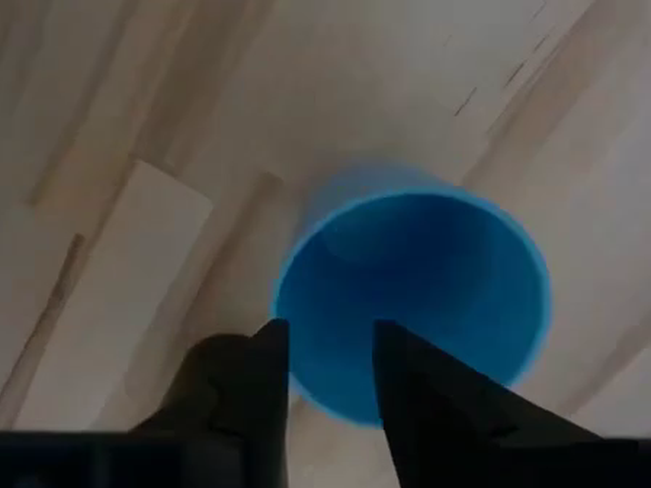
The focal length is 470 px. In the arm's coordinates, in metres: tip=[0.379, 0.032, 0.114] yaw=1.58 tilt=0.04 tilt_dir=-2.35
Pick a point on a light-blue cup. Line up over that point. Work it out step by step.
Light-blue cup: pixel (411, 254)
Spot straight below the gripper: (323, 224)
Error right in the picture ≈ 0.043 m
Error up in the picture ≈ -0.013 m
Picture right, in the arm's axes = (cos(yaw), sin(yaw)) = (cos(1.58), sin(1.58)) = (-0.009, 1.000)
Picture up, in the arm's axes = (-sin(yaw), cos(yaw)) = (-1.000, -0.009)
Move = error right × picture right + error up × picture up = 0.043 × (-0.009, 1.000) + (-0.013) × (-1.000, -0.009) = (0.013, 0.043) m
New position = tip + move = (0.379, 0.032) + (0.013, 0.043) = (0.392, 0.075) m
Length of the move = √(0.013² + 0.043²) = 0.045 m
Lined up before the move (within 0.02 m)? 0.045 ≥ 0.02, so no
